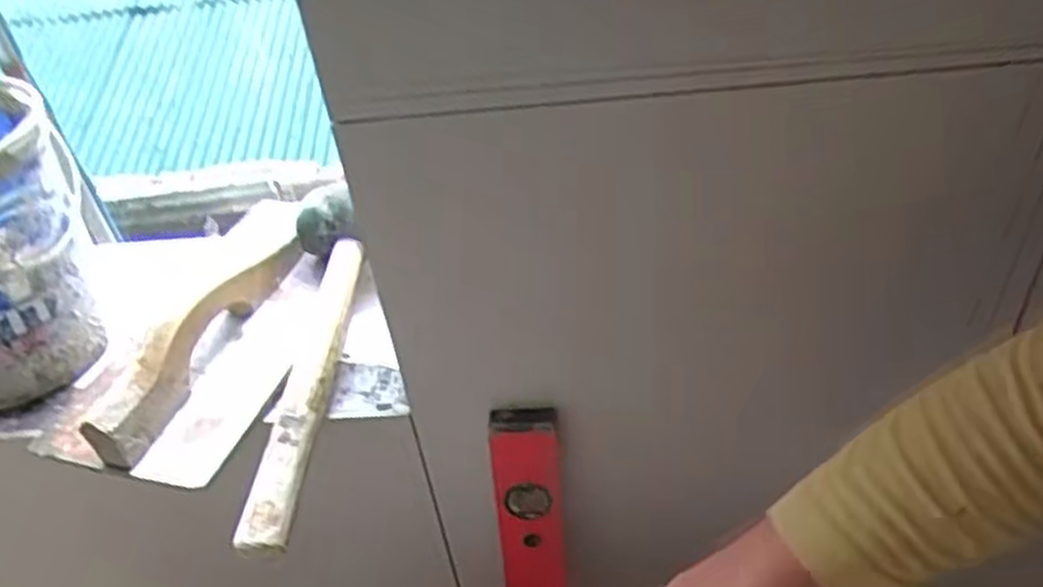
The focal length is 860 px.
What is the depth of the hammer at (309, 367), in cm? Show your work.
Edges: (342, 181), (267, 548)
Real size parallel to the image plane ≈ 27.9 cm
Size in the image = √((342 - 267)² + (548 - 181)²) = 375 px
Distance from the camera = focal length × real size / size in the image = 860 × 27.9 / 375 = 64.0 cm
